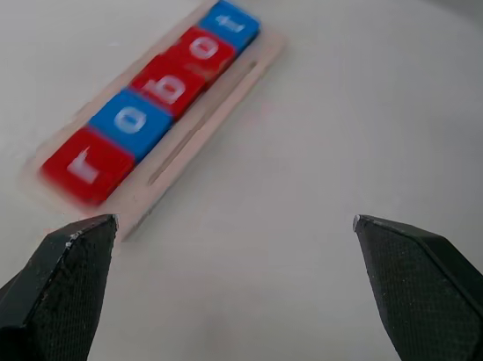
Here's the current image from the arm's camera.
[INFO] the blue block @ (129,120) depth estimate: 17.5 cm.
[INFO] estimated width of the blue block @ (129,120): 3.3 cm.
